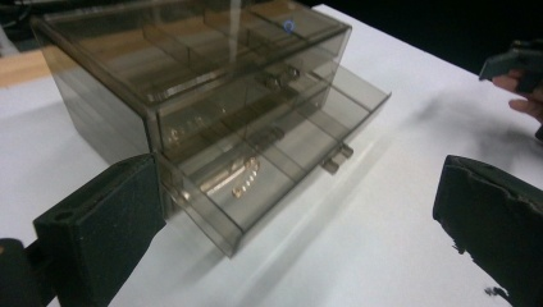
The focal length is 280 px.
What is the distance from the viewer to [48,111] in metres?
0.27

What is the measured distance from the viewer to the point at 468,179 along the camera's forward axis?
0.238ft

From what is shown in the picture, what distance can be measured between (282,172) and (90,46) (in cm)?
19.1

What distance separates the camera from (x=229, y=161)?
0.27 m

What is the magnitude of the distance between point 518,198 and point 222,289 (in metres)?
0.18

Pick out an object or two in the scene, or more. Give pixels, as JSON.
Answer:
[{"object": "golden chain", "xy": [237, 192]}]

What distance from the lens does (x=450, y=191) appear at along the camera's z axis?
7.9cm

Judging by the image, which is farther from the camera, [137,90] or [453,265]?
[453,265]

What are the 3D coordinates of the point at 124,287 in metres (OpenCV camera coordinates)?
(-0.096, 0.087, 0.180)

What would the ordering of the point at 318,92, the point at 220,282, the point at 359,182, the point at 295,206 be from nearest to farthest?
the point at 220,282, the point at 295,206, the point at 359,182, the point at 318,92

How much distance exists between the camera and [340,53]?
294 mm

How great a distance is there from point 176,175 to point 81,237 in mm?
122

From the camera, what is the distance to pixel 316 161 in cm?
20.0

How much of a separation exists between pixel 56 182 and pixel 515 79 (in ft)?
1.62

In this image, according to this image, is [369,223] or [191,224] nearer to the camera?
[191,224]

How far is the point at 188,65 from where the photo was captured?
23.0 cm

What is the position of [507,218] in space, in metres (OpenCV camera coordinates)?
(0.054, 0.015, 0.063)

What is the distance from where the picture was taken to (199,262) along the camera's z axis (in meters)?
0.20
